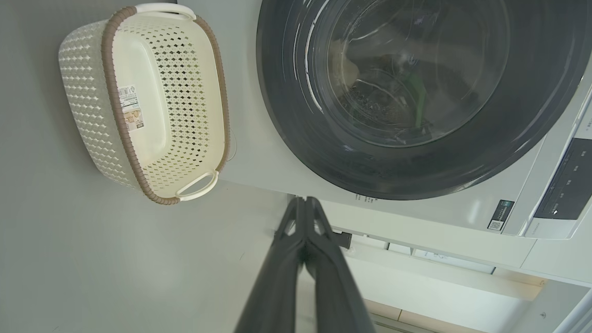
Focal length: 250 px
(1) What's the range from the camera to the surface at <66, 161> (centimetres)? A rough figure will do. Don't use digits.
Solution: thirty-nine centimetres
(2) Which of the surface at <467, 130> and the surface at <248, 155> is the camera farther from?
Solution: the surface at <248, 155>
(3) what depth is the surface at <507, 41> at
Use centimetres. A rough figure will do. Don't use digits.
Solution: thirty-four centimetres
(4) Can you tell how far the surface at <574, 78> is from the camera (centimetres)? A rough figure will do. Don't use digits.
Solution: thirty-one centimetres
(5) Please tell me the depth of the surface at <545, 107> as seen from the camera. Use centimetres. A rough figure will do. Don't use digits.
Solution: thirty-four centimetres
(6) how far away is the surface at <289, 132> from the camera in this shot
Use centimetres. A rough figure will do. Don't use digits.
Solution: forty-seven centimetres
